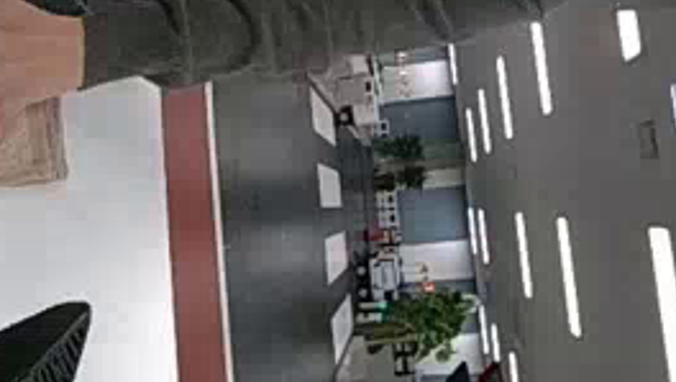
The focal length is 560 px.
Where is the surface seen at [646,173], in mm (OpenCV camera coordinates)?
(2146, -130, 3967)

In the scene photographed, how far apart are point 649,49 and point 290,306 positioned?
3.31 metres

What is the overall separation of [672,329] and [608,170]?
4.666ft

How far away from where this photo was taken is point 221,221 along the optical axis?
3213mm

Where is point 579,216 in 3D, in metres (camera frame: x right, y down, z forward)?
(2.389, 0.246, 5.646)

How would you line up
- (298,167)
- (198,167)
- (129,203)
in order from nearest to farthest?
(129,203) → (198,167) → (298,167)

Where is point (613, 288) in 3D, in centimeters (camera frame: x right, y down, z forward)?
(236.2, 83.1, 494.9)

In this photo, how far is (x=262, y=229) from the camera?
160.46 inches

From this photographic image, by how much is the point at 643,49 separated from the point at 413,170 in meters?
6.45

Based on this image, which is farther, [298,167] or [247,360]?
[298,167]

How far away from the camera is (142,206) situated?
54.6 centimetres

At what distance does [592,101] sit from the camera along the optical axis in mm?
4892

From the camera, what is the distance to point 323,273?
21.783 ft

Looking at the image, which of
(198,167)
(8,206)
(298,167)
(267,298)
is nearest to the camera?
(8,206)

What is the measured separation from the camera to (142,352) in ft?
1.73

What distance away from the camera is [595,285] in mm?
5419

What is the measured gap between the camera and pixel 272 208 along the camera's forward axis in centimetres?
449.7

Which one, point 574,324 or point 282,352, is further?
point 574,324

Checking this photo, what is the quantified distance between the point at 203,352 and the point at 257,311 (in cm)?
103.9

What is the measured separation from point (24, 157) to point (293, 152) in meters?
5.18

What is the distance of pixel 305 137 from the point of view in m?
6.32

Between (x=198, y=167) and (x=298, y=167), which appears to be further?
(x=298, y=167)

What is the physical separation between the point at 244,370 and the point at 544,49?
4.87 meters
